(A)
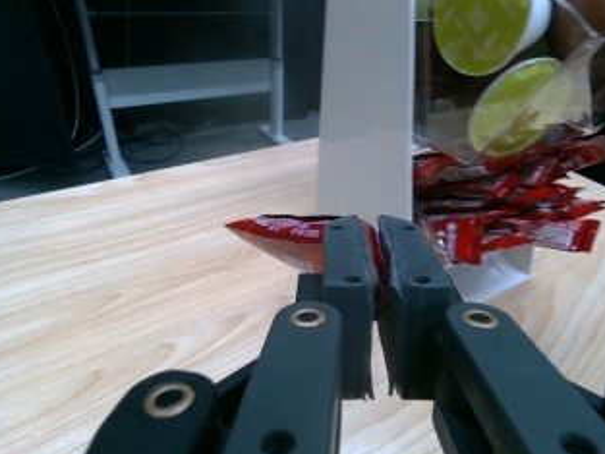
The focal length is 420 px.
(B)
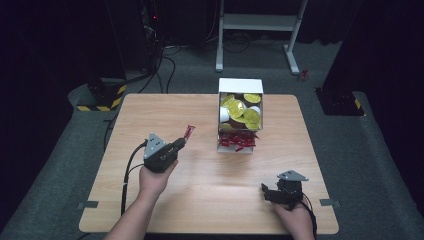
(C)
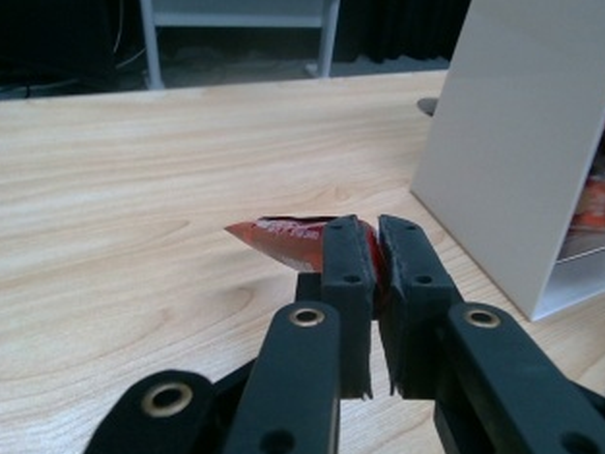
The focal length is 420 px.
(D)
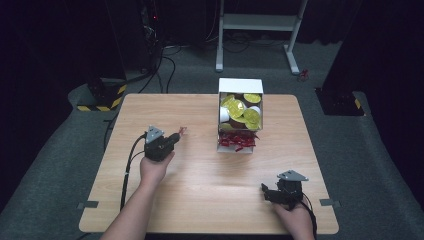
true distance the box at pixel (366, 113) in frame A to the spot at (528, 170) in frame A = 101 mm
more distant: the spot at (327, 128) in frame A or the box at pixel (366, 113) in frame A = the spot at (327, 128) in frame A
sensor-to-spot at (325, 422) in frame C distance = 50 mm
